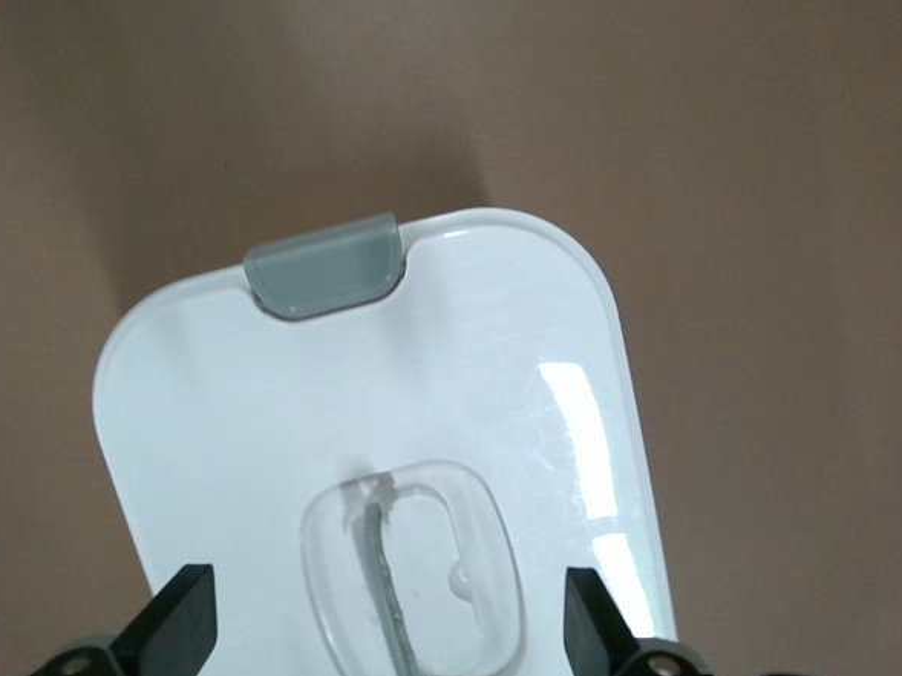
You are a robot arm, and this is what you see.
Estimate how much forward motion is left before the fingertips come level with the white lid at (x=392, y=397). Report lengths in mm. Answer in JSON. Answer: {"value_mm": 99}
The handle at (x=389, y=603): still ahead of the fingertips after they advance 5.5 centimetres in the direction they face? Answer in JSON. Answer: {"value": true}
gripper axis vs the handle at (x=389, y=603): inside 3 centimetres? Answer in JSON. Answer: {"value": false}
